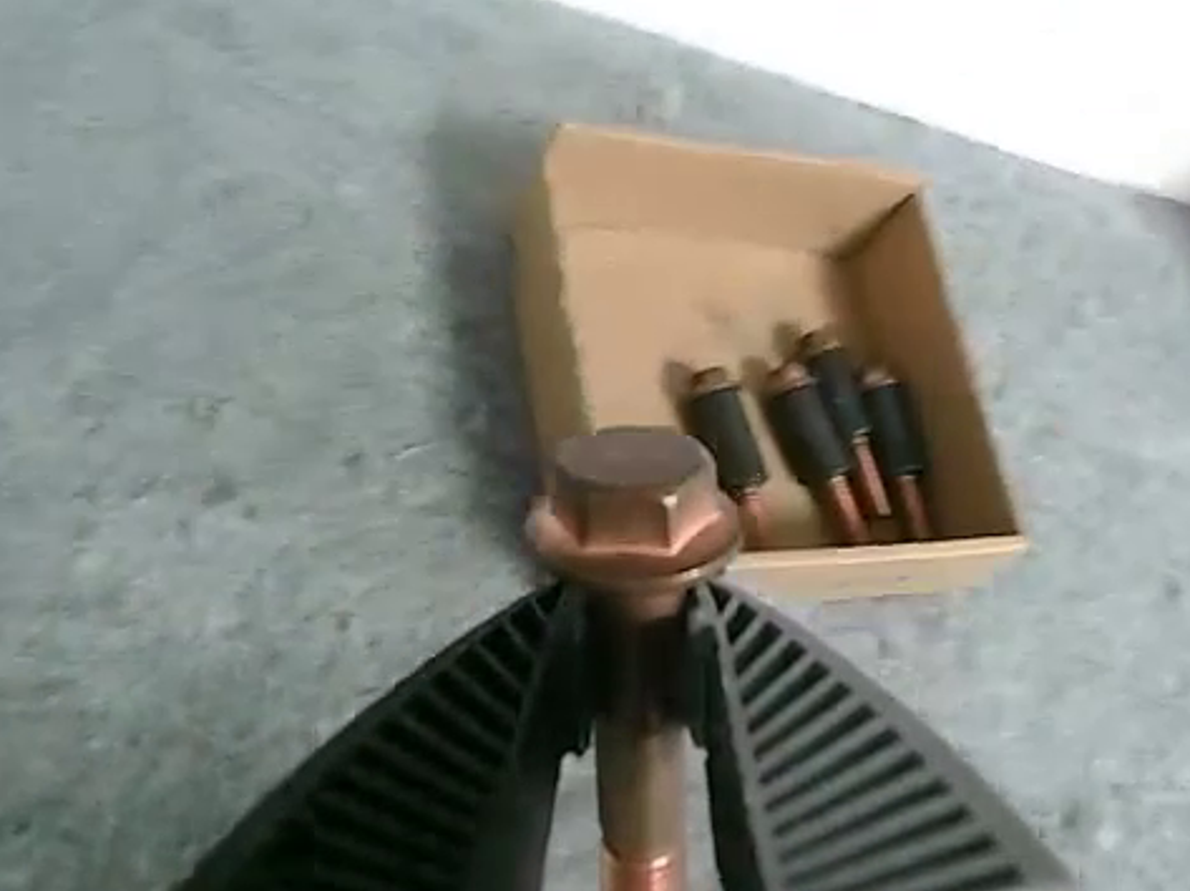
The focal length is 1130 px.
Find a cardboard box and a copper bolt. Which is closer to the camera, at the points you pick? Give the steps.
Cardboard box: pixel (667, 257), depth ≈ 43.1 cm
Copper bolt: pixel (635, 522), depth ≈ 11.1 cm
Compare the depths: 11.1 < 43.1
Closer: copper bolt
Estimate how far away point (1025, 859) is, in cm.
8.3
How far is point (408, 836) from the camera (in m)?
0.090
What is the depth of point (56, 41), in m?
0.365
